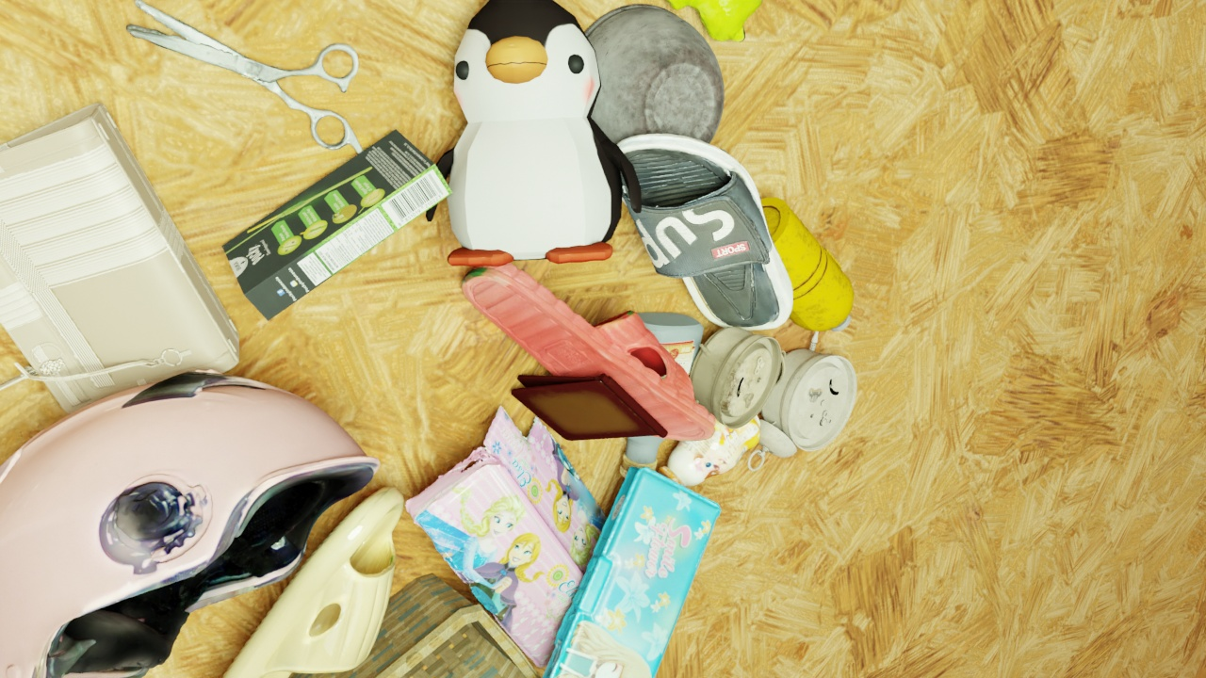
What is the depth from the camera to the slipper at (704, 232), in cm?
73.0
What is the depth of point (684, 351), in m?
0.794
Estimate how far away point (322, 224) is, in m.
0.582
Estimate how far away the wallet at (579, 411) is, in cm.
74.3
